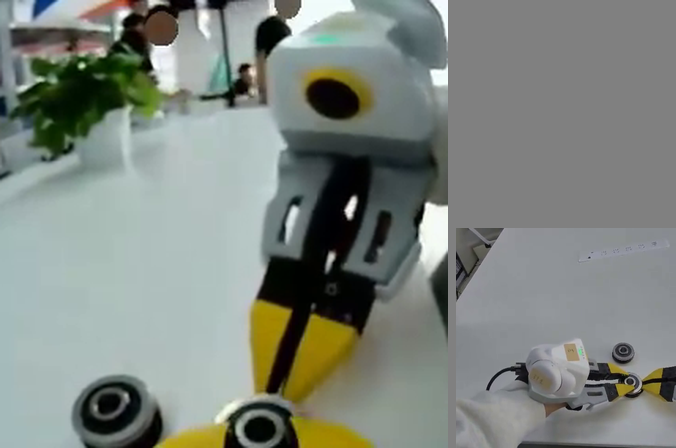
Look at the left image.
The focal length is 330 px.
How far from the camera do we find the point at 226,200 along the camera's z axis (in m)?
0.409

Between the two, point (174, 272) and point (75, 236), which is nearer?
point (174, 272)

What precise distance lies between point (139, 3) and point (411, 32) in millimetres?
4713

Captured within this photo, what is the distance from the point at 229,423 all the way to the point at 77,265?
0.798 feet

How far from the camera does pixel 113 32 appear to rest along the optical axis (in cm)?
285.6

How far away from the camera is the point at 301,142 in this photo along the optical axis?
160 millimetres

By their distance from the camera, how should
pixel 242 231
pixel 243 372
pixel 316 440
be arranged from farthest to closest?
pixel 242 231 → pixel 243 372 → pixel 316 440

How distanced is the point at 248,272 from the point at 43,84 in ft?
2.298

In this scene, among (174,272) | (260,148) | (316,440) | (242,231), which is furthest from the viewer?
(260,148)

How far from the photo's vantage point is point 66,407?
0.490ft

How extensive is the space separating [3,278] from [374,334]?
0.356m

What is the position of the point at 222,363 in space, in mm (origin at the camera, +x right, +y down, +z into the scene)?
(-1, 75, 171)

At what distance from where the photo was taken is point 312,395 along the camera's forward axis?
5.60 inches

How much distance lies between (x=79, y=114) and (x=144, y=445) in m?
0.685

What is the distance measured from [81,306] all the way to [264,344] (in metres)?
0.165

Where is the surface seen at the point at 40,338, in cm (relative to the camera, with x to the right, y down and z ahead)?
(-13.6, 7.7, 20.7)

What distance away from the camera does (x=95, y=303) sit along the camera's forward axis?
9.45 inches

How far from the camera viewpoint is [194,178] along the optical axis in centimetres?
52.4

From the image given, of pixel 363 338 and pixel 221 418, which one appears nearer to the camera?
pixel 221 418

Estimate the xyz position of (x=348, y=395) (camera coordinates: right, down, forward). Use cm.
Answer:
(5.9, 8.1, 13.8)

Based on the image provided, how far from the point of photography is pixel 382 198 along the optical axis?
141 millimetres

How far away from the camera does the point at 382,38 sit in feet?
0.342

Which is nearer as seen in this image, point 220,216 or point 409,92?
point 409,92
